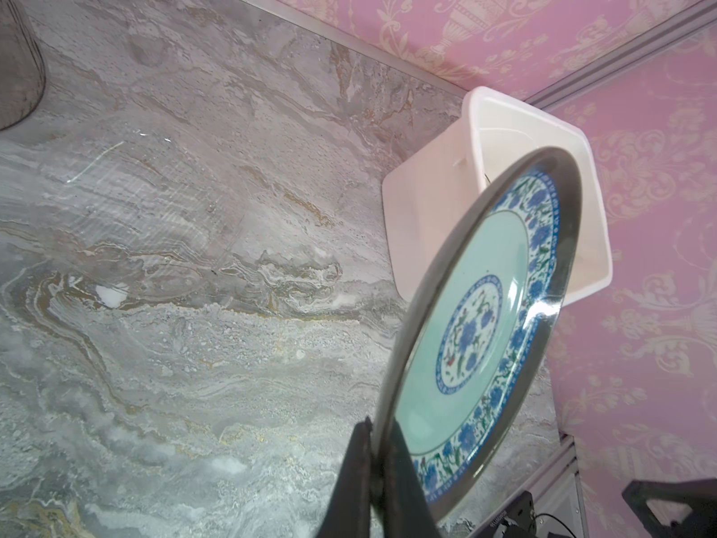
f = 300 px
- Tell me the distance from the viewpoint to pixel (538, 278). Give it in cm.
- 16.3 centimetres
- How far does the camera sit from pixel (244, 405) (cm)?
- 31.5 centimetres
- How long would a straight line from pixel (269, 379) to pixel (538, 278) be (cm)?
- 27.7 centimetres
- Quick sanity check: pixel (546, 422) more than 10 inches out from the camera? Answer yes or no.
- yes
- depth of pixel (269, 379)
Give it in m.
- 0.330 metres
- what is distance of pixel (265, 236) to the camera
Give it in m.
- 0.346 metres
